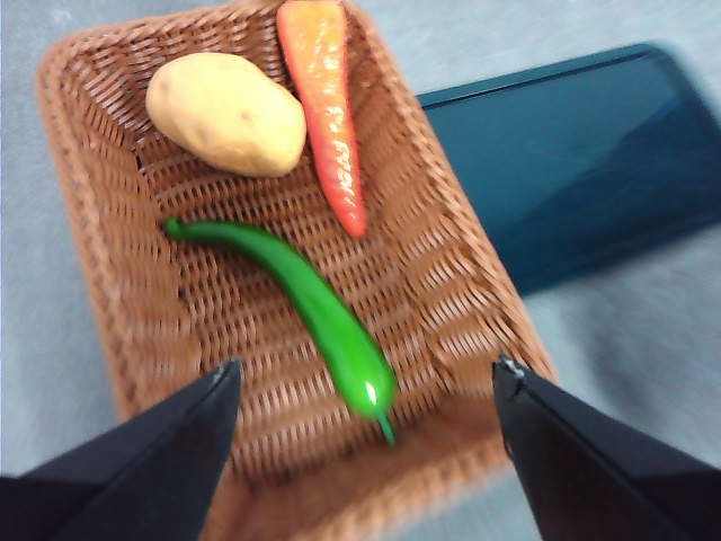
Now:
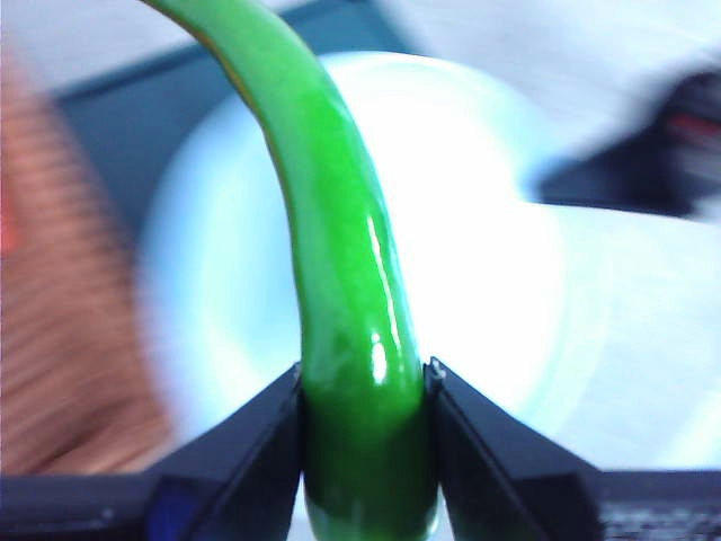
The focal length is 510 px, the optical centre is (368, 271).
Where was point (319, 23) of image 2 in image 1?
[636, 69]
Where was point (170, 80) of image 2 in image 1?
[500, 102]
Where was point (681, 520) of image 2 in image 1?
on the gripper
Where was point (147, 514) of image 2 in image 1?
on the gripper
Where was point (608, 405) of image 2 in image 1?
out of view
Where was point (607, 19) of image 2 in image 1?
out of view
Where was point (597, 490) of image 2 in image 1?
on the gripper
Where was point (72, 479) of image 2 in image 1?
on the gripper
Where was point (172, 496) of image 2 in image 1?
on the gripper
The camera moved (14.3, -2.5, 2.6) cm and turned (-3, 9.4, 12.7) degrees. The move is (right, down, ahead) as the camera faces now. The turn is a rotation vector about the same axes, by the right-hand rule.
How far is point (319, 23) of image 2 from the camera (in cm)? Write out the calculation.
In image 1: (636, 69)
Lens distortion: small
With the camera's turn undone = (636, 69) rotated by (3, -9.4, -12.7) degrees = (492, 8)
Disparity in x = 492 − 319 = 173 px
Pixels from centre = 492 − 368 = 124 px
Depth = (focal length × move right − pixels from centre × move ahead) / disparity = (510 × 14.3 − 124 × 2.6) / 173 = (7293 − 322.4) / 173 = 6970.6 / 173 = 40.3 cm
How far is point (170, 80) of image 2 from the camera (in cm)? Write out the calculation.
In image 1: (500, 102)
Lens distortion: small
With the camera's turn undone = (500, 102) rotated by (3, -9.4, -12.7) degrees = (373, 60)
Disparity in x = 373 − 170 = 203 px
Pixels from centre = 373 − 368 = 5 px
Depth = (focal length × move right − pixels from centre × move ahead) / disparity = (510 × 14.3 − 5 × 2.6) / 203 = (7293 − 13) / 203 = 7280 / 203 = 35.9 cm
